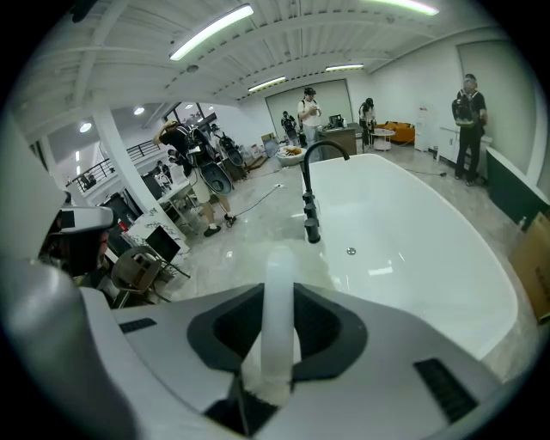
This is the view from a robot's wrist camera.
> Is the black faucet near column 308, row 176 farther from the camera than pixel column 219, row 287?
Nope
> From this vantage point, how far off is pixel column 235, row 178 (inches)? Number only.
145.0
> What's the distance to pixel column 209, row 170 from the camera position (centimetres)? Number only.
143.9
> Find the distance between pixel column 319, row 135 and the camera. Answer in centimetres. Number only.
218.2
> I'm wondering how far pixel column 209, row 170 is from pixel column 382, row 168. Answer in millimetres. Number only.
1812
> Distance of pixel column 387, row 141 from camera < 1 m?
Nope
